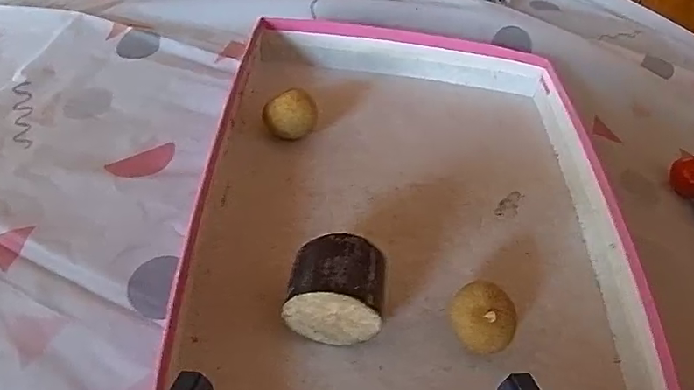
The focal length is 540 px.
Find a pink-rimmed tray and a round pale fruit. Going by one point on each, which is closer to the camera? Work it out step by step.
Pink-rimmed tray: at (636, 281), depth: about 21.2 cm
Round pale fruit: at (290, 114), depth: about 25.9 cm
Depths: 21.2 < 25.9
Answer: pink-rimmed tray
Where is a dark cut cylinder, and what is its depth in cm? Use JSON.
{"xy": [339, 276], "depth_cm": 18.2}
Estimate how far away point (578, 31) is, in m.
0.432
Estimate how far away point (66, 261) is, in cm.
21.1
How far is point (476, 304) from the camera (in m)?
0.198
